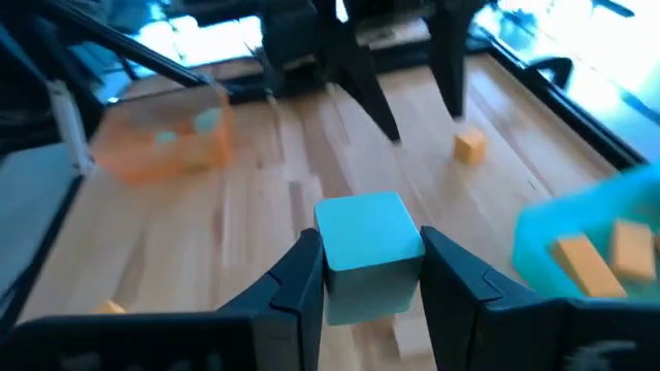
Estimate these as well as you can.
Measure longest side of the cube seen at (369, 235). -> 3.9 centimeters
Do you know how wide the cube seen at (369, 235) is? -> 2.7 centimeters
Ranking the tan block seen at (631, 247) and the teal bin seen at (624, 197) by distance from the camera, which comes out farther? -> the teal bin
Compute the depth of the cube seen at (369, 235) in camera coordinates. -> 9.6 centimeters
